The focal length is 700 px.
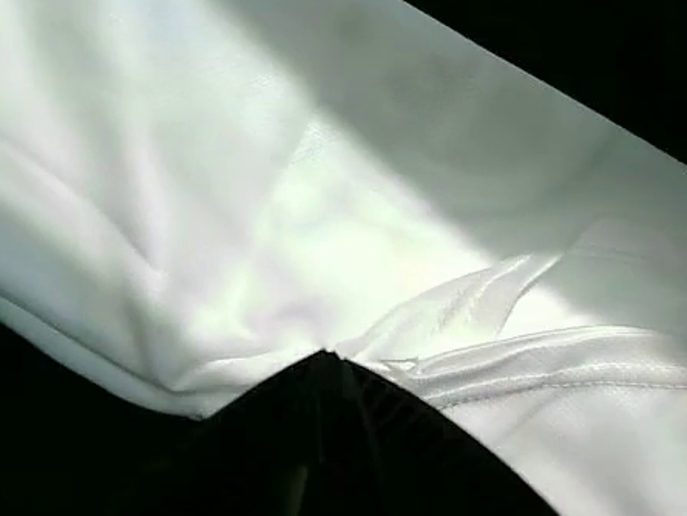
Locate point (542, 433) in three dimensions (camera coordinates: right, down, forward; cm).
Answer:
(5.3, 4.7, 18.5)

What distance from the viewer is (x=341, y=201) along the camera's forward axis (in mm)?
228

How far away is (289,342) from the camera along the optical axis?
174mm

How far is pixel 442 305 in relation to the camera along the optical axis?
0.213m

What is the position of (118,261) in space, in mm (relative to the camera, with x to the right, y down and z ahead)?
(-54, 1, 171)

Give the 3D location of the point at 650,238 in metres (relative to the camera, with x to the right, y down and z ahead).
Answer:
(0.102, -0.006, 0.230)

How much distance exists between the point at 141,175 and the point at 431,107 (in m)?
0.097

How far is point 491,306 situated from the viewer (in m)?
0.226

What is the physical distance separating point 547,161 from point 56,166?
0.146m

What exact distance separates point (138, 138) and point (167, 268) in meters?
0.032

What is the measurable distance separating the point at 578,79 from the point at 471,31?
0.037 meters

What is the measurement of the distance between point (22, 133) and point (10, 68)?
0.051 feet

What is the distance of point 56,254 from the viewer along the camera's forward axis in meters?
0.169

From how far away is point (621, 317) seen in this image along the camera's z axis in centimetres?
23.1

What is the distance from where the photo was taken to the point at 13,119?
0.169 m

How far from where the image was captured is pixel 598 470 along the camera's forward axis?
21.6cm

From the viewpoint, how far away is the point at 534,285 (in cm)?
23.0

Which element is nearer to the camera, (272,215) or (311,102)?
(272,215)

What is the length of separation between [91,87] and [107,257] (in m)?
0.041

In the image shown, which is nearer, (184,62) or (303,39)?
(184,62)
